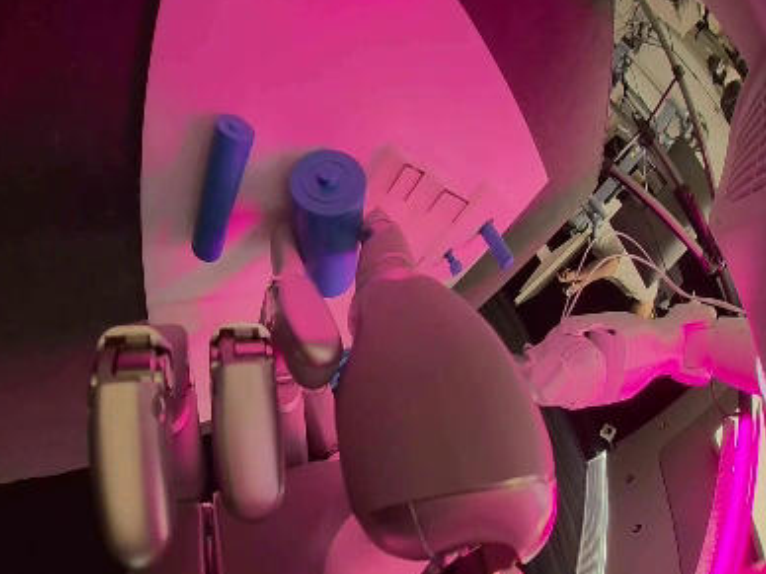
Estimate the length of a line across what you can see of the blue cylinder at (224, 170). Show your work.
Real size ≈ 4.8 cm
Edges: (202, 258), (238, 116)
Size in the image = sqrt((238 - 202)^2 + (258 - 116)^2) = 146 px
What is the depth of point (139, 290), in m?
0.114
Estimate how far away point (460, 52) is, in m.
0.101
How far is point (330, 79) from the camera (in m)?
0.088
